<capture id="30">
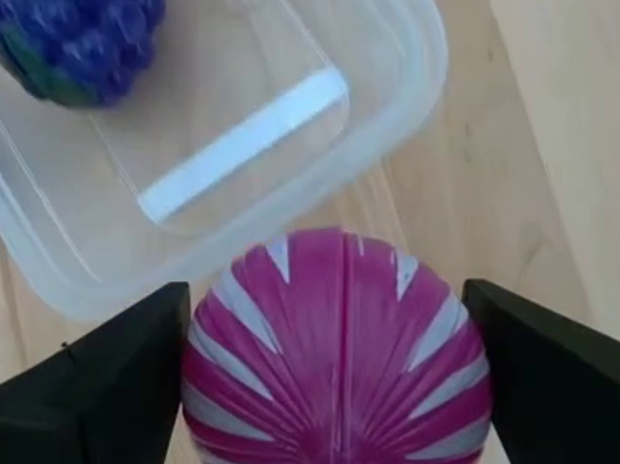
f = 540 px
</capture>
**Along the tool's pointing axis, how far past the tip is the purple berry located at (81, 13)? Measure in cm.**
6.5

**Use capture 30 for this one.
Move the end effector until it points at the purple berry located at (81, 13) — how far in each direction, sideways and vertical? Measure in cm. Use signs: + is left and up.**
(+6.5, +5.5)

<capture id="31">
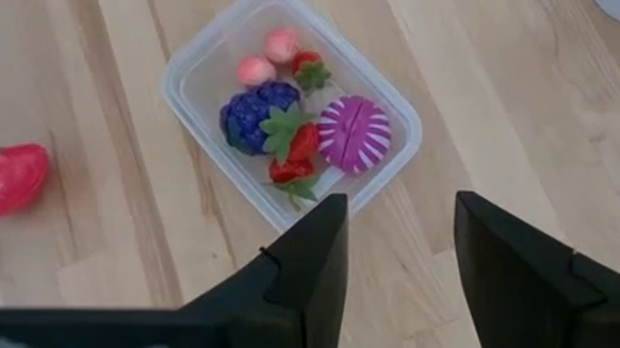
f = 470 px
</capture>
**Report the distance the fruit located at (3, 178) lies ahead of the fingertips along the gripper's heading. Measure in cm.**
21.5

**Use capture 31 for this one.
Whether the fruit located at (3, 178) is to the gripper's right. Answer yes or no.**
no

